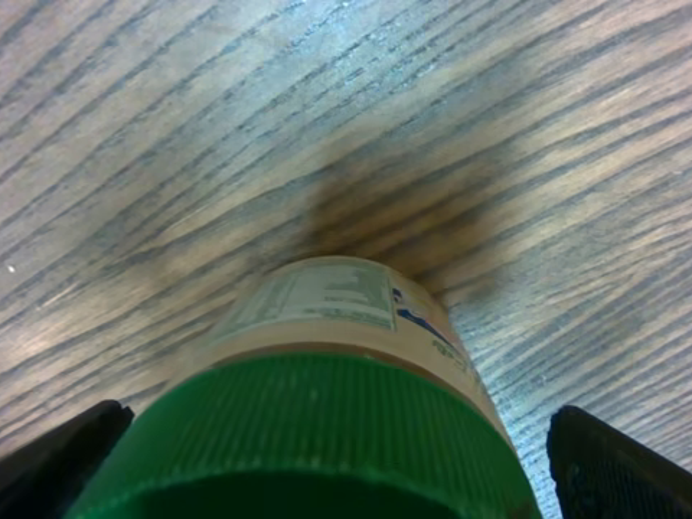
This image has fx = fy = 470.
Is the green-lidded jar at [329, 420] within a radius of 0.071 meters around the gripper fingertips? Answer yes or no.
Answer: yes
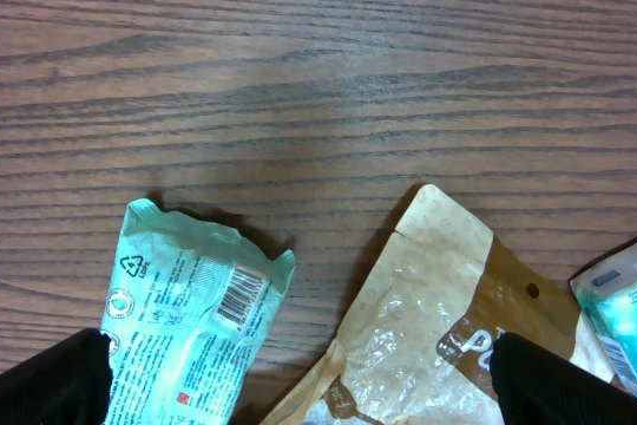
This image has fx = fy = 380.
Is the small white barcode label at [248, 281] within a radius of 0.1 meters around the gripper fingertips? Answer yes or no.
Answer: yes
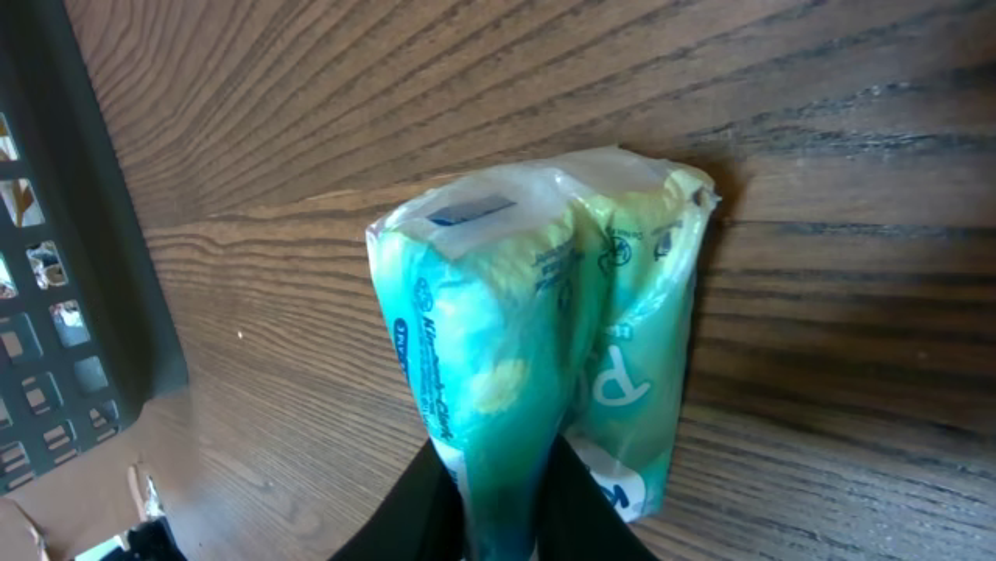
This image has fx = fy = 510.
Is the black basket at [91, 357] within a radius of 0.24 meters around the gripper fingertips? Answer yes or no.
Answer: no
